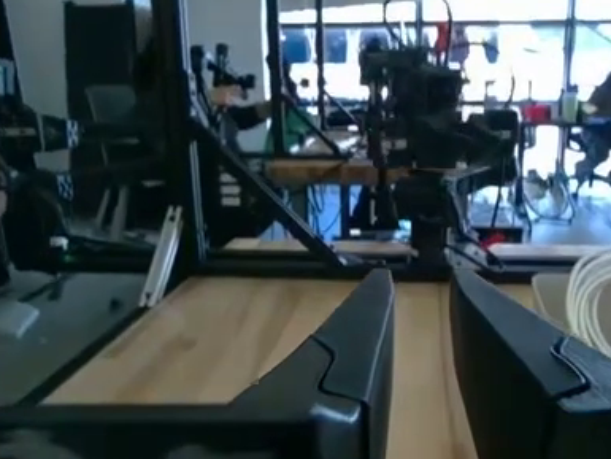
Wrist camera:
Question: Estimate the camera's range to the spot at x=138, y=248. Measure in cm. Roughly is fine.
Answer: 86 cm or so.

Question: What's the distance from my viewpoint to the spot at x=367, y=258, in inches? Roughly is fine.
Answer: Somewhere near 31 in.

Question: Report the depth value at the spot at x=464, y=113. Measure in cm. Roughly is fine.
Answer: About 59 cm.

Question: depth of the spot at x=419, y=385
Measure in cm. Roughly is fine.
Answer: I'd estimate 49 cm.

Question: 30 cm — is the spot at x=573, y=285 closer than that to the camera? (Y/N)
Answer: N.

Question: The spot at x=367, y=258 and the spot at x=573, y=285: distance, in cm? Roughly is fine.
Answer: Just about 36 cm.

